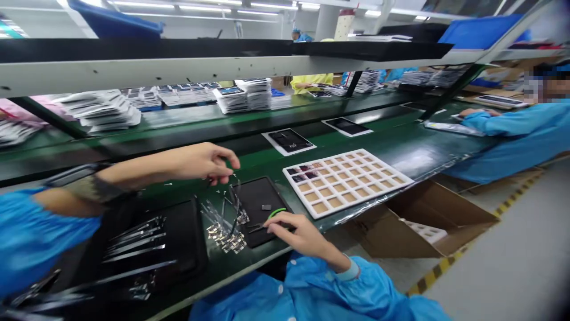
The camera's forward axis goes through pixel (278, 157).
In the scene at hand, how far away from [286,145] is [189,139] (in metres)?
0.764

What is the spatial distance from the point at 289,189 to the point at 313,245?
274 mm

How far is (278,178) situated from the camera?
1.832 feet

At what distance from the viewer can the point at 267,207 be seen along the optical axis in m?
0.440

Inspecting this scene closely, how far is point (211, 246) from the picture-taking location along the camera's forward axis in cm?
37.9

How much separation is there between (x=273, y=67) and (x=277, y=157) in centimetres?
43.3

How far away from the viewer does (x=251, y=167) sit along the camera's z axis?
2.019 feet

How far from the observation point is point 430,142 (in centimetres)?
83.6

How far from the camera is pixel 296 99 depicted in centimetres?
164.4

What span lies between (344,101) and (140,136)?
1.877m

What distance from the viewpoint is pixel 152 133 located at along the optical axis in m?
0.916

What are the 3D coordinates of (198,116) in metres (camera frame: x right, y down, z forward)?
(-0.613, -0.412, 1.056)

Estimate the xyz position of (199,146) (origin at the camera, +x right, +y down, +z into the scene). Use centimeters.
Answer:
(-12.0, -2.2, 21.0)

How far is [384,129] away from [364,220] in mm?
767

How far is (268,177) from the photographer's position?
545mm

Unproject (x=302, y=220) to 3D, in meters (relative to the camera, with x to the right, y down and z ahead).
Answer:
(0.049, 0.169, 0.282)

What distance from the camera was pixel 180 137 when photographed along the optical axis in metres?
0.992
